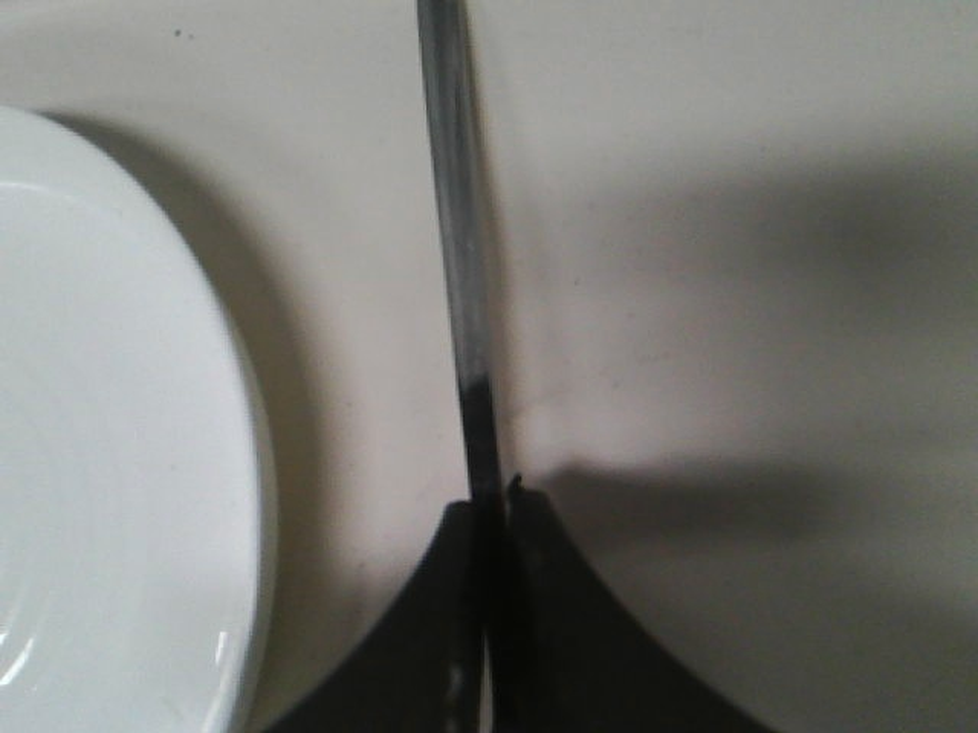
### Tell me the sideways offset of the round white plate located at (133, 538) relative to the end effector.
7 centimeters left, roughly.

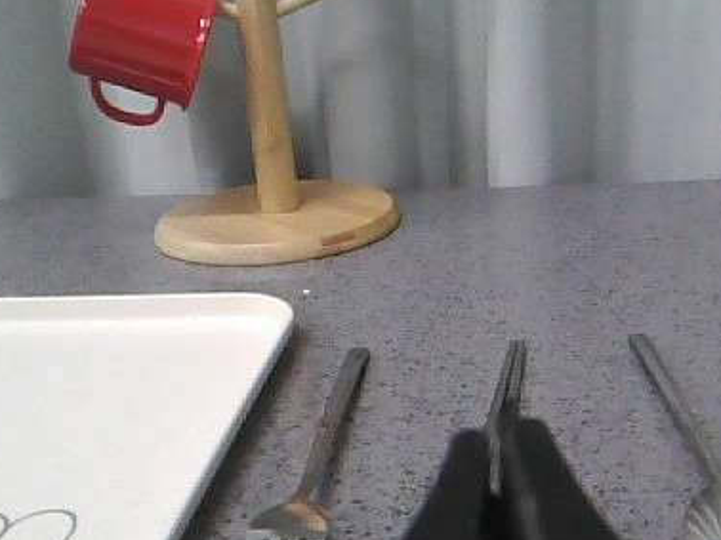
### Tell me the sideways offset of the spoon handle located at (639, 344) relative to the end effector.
6 centimeters right, roughly.

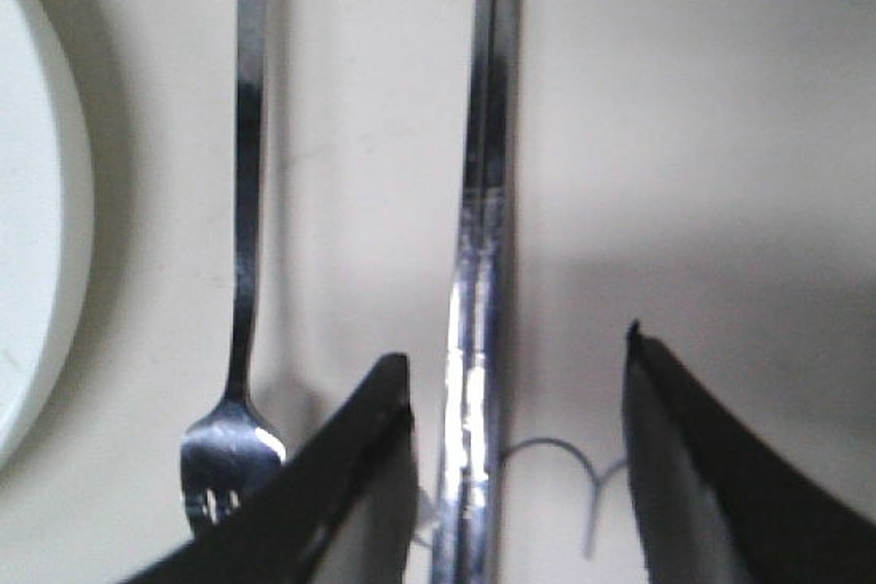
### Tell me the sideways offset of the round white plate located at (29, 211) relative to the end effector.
11 centimeters left, roughly.

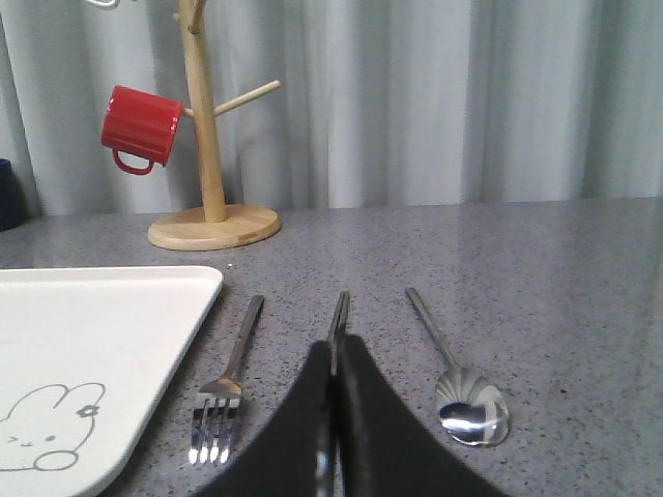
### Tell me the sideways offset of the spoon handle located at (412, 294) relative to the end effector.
6 centimeters right, roughly.

